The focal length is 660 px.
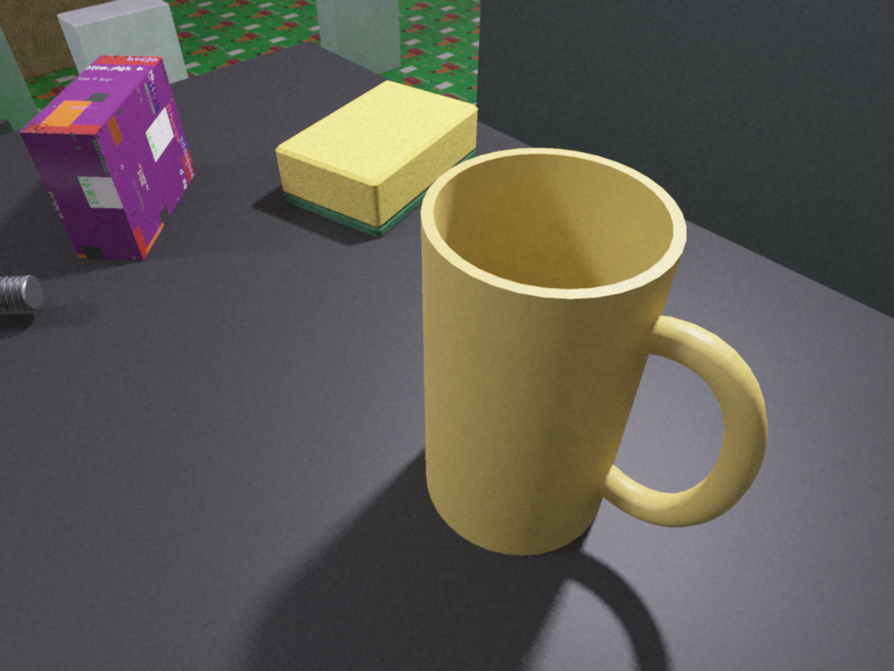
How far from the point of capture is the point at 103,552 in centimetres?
22.0

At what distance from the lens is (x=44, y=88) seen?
8.080ft

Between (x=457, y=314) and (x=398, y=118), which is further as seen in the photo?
(x=398, y=118)

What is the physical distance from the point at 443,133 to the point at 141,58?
0.534 ft

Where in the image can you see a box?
(112, 156)

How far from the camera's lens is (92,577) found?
21.4cm

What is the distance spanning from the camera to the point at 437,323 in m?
0.17

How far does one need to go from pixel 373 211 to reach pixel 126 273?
0.13 meters

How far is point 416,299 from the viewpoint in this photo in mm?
315

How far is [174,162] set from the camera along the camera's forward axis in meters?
0.36

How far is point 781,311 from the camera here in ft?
1.02

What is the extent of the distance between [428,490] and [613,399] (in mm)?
92

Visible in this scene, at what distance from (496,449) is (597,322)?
0.175ft

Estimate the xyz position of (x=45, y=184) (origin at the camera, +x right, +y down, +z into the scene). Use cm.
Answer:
(-18.6, -7.0, 30.4)

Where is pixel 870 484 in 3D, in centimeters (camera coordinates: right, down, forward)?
(15.7, 5.5, 24.3)

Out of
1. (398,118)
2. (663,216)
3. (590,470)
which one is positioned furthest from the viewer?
(398,118)

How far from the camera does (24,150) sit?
1.352 ft

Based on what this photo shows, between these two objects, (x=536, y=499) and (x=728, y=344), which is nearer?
(x=536, y=499)
